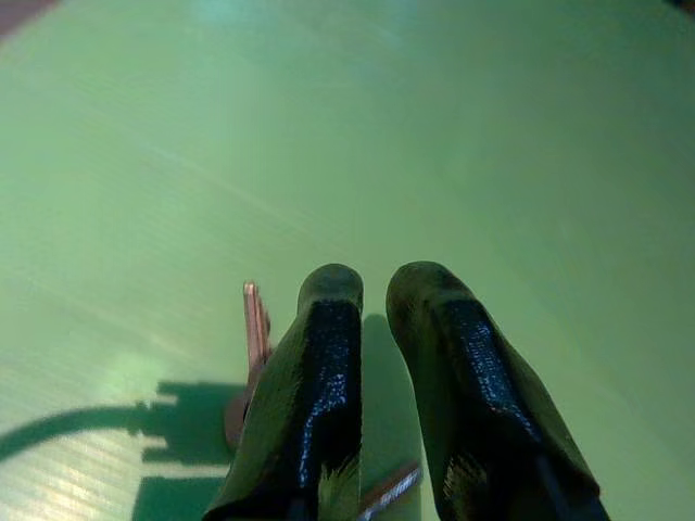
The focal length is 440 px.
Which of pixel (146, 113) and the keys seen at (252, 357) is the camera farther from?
Pixel (146, 113) is deeper.

